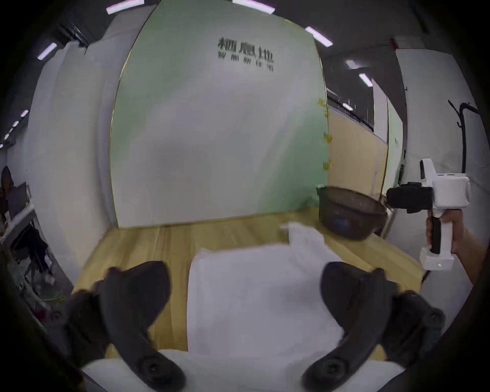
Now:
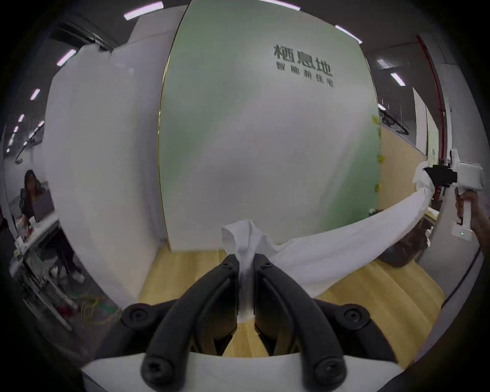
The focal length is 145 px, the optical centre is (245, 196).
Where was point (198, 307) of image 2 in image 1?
on the gripper
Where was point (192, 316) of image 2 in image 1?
on the gripper
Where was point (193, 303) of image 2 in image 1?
on the gripper
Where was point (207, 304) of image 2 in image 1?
on the gripper
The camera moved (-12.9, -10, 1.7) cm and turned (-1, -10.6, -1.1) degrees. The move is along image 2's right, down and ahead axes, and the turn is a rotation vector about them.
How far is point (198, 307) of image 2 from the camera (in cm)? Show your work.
In image 1: it moves with the camera, so can't triangulate
Depth ≈ 5.1 cm
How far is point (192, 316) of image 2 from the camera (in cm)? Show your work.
In image 1: it moves with the camera, so can't triangulate
Depth ≈ 4.4 cm
